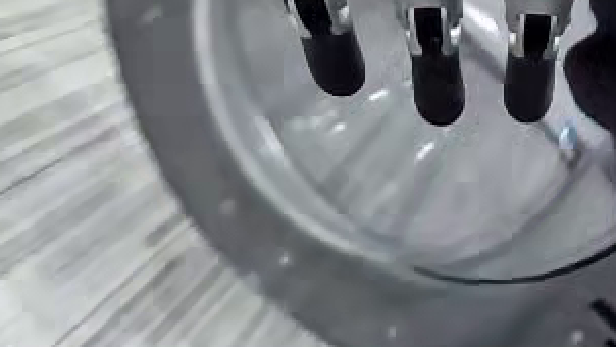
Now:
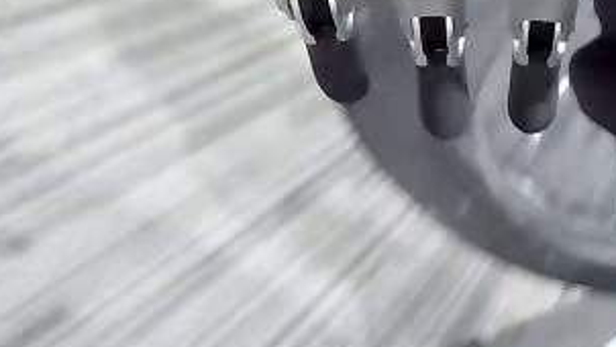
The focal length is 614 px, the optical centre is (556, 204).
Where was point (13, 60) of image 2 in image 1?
out of view
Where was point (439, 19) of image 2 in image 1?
on the gripper
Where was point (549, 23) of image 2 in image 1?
on the gripper
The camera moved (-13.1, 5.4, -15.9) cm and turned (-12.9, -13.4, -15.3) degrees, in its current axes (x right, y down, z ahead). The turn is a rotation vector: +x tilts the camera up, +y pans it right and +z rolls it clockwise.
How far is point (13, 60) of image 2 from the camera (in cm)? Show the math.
Match in image 1: out of view, so can't triangulate
Depth: about 50.0 cm
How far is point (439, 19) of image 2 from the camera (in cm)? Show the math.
Match in image 1: it moves with the camera, so can't triangulate
Depth: about 15.7 cm
